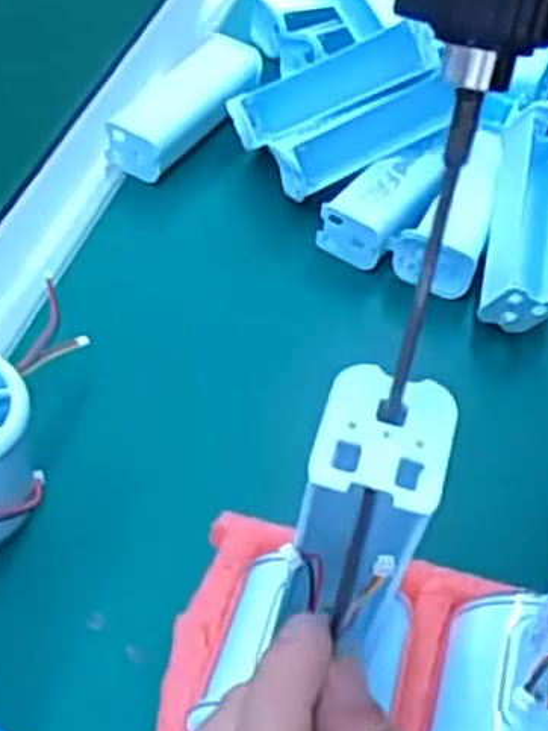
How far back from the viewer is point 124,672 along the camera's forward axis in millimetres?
330

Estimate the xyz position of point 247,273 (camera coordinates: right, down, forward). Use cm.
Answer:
(-1.3, -4.4, 49.7)

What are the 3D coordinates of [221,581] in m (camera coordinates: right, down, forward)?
(-0.016, 0.068, 0.313)

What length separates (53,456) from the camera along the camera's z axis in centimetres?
38.7

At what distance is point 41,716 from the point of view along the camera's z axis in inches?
12.32

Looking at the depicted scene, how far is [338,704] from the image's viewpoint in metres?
0.22

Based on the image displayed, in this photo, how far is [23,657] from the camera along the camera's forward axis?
1.071 ft

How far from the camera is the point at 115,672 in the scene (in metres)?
0.33

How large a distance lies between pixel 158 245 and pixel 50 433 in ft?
0.45

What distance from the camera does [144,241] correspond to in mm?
495

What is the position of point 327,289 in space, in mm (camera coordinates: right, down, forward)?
(26, -36, 497)

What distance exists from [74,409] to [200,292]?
103 millimetres

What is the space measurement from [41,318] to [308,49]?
236mm

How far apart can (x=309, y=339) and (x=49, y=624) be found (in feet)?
0.65

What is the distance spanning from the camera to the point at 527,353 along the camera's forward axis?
1.545 ft

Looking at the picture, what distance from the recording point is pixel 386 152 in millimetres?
503

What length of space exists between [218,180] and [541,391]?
0.644 ft
